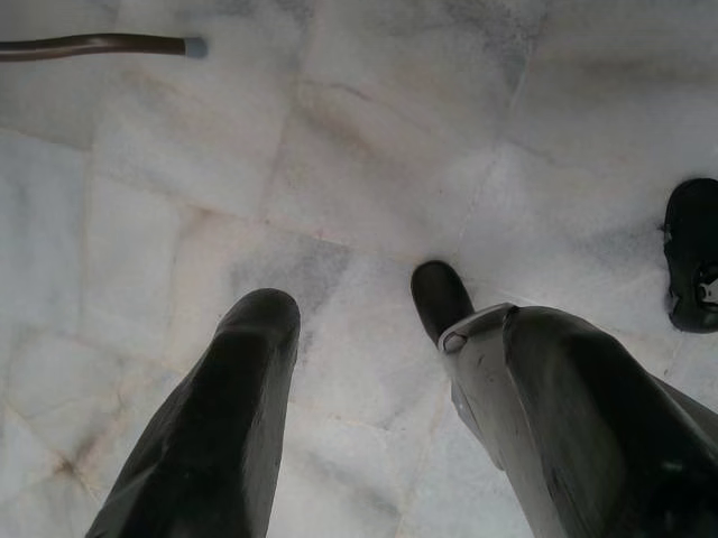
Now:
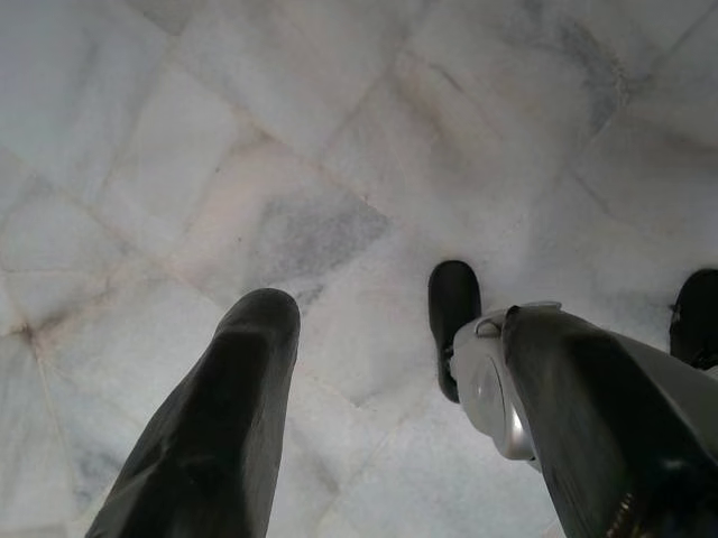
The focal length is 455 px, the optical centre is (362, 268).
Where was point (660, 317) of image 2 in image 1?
[643, 246]
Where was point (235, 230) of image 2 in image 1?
[212, 308]
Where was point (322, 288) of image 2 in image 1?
[312, 334]
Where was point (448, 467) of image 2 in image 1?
[492, 458]
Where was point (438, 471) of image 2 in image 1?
[484, 464]
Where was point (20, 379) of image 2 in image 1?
[77, 509]
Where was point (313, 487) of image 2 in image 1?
[374, 517]
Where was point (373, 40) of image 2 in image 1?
[267, 85]
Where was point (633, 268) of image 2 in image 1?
[601, 208]
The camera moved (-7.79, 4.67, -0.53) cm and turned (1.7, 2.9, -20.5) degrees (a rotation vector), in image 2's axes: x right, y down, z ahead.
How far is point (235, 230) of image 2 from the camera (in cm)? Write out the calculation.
In image 1: (212, 308)
Lens distortion: small
Without the rotation = (212, 308) rotated by (-1.7, -2.9, 20.5) degrees = (179, 262)
Disparity in x = 179 − 235 = -56 px
Pixels from centre = 179 − 362 = -183 px
Depth = (focal length × move right − pixels from centre × move ahead) / disparity = (455 × (-7.79) − (-183) × (-0.53)) / (-56) = (-3544.45 − 96.99) / (-56) = -3641.44 / (-56) = 65.0 cm
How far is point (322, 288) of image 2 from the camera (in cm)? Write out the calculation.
In image 1: (312, 334)
Lens distortion: small
Without the rotation = (312, 334) rotated by (-1.7, -2.9, 20.5) degrees = (266, 322)
Disparity in x = 266 − 322 = -56 px
Pixels from centre = 266 − 362 = -96 px
Depth = (focal length × move right − pixels from centre × move ahead) / disparity = (455 × (-7.79) − (-96) × (-0.53)) / (-56) = (-3544.45 − 50.88) / (-56) = -3595.33 / (-56) = 64.2 cm
